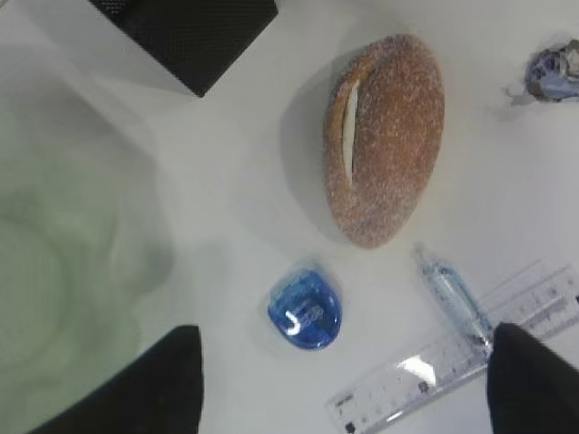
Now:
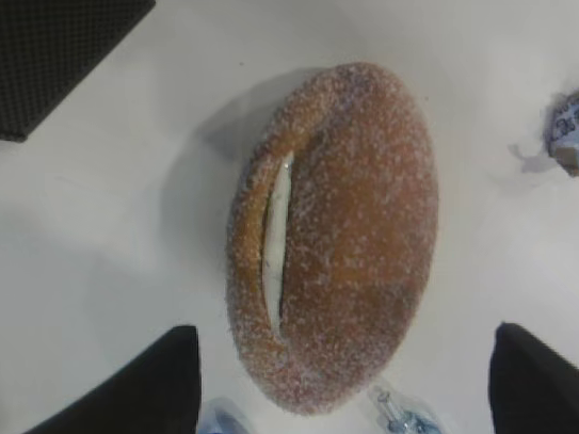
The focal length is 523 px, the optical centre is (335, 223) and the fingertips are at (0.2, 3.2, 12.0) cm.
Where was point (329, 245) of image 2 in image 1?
[378, 125]
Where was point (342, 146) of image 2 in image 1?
[386, 73]
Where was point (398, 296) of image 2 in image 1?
[418, 155]
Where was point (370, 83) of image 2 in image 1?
[403, 41]
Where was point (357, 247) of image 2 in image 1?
[394, 125]
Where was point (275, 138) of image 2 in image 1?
[349, 72]
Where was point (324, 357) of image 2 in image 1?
[377, 192]
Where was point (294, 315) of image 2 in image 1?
[360, 167]
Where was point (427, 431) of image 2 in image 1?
[448, 274]
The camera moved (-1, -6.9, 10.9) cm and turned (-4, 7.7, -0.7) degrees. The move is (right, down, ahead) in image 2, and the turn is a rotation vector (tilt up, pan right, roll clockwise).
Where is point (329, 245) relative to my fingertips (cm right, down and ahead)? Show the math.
In image 1: (378, 125)
Lens distortion: small
Corrected for the turn = (378, 125) rotated by (4, -7.7, 0.7) degrees = (309, 87)
Parallax in y = 87 - 245 = -158 px
Pixels from centre = 87 - 223 = -136 px
Depth = (focal length * move down - pixels from centre * move ahead) / parallax = (523 * (-6.9) - (-136) * 10.9) / (-158) = (-3608.7 - (-1482.4)) / (-158) = -2126.3 / (-158) = 13.5 cm
Right of the camera = (x - centre x) * depth / focal length = (329 - 335) * 13.5 / 523 = -0.2 cm
Down from the camera = (y - centre y) * depth / focal length = (245 - 223) * 13.5 / 523 = 0.6 cm
From the fingertips = (right, down, depth) - fingertips = (-0.2, 0.6, 13.5) - (0.2, 3.2, 12.0) = (-0.4, -2.6, 1.5) cm
Between the fingers? no
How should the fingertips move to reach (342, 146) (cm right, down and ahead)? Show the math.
In image 1: (386, 73)
Lens distortion: small
Corrected for the turn = (386, 73) rotated by (4, -7.7, 0.7) degrees = (318, 34)
Parallax in y = 34 - 146 = -112 px
Pixels from centre = 34 - 223 = -189 px
Depth = (focal length * move down - pixels from centre * move ahead) / parallax = (523 * (-6.9) - (-189) * 10.9) / (-112) = (-3608.7 - (-2060.1)) / (-112) = -1548.6 / (-112) = 13.8 cm
Right of the camera = (x - centre x) * depth / focal length = (342 - 335) * 13.8 / 523 = 0.2 cm
Down from the camera = (y - centre y) * depth / focal length = (146 - 223) * 13.8 / 523 = -2.0 cm
From the fingertips = (right, down, depth) - fingertips = (0.2, -2.0, 13.8) - (0.2, 3.2, 12.0) = (0.0, -5.2, 1.8) cm
Between the fingers? no
